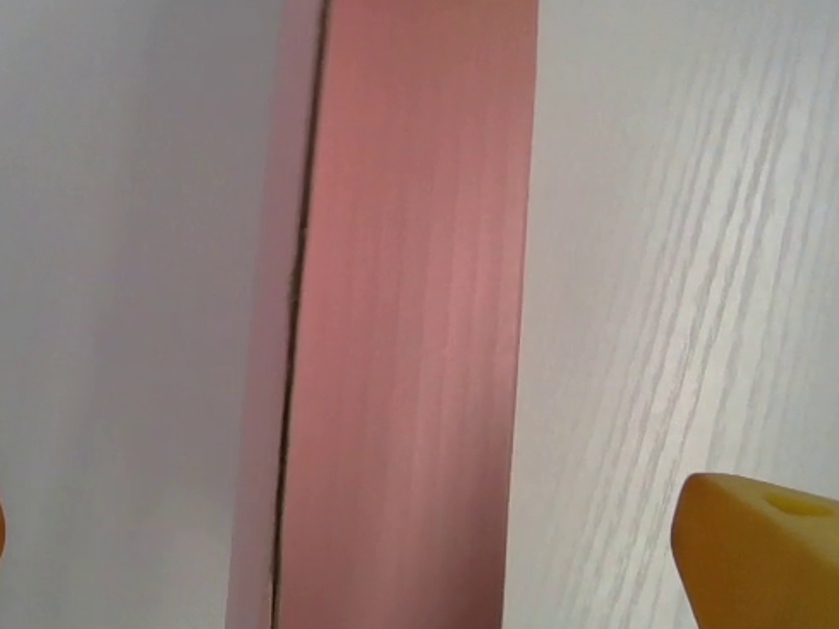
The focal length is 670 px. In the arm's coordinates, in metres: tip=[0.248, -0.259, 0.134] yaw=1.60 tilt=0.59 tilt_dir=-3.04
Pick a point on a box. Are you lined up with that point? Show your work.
Box: pixel (410, 273)
Where the gripper would land: (352, 488)
Offset right in the image ≈ 0.010 m
Offset up in the image ≈ 0.033 m
Image right, in the arm's axes = (cos(yaw), sin(yaw)) = (cos(1.60), sin(1.60)) = (-0.029, 1.000)
Image up, in the arm's axes = (-sin(yaw), cos(yaw)) = (-1.000, -0.029)
Move = offset right × image right + offset up × image up = 0.010 × (-0.029, 1.000) + 0.033 × (-1.000, -0.029) = (-0.033, 0.009) m
Goal = tip + move = (0.248, -0.259) + (-0.033, 0.009) = (0.215, -0.250) m
Length of the move = √((-0.033)² + 0.009²) = 0.034 m
Lined up (within 0.02 m)? 0.034 ≥ 0.02, so no
